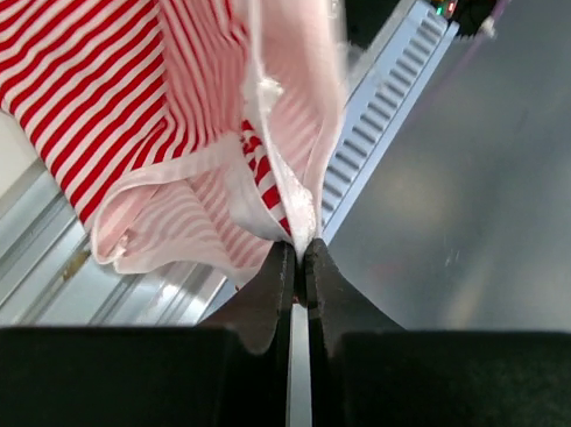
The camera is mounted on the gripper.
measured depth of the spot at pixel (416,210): 0.297 metres
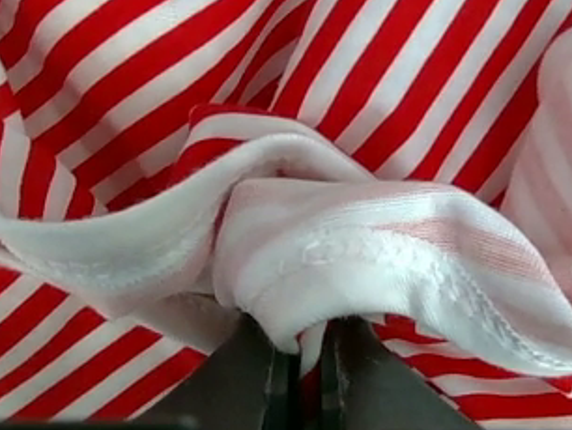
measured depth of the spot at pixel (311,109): 0.129 metres
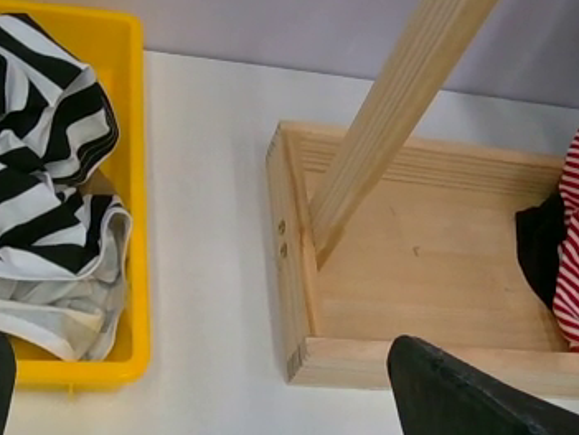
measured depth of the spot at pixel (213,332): 0.498 metres
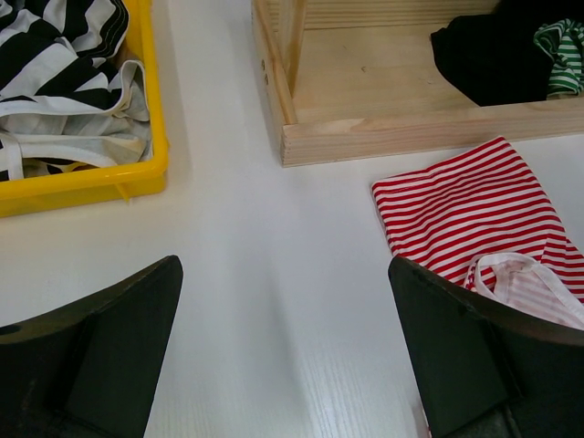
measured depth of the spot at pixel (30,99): 0.293 metres
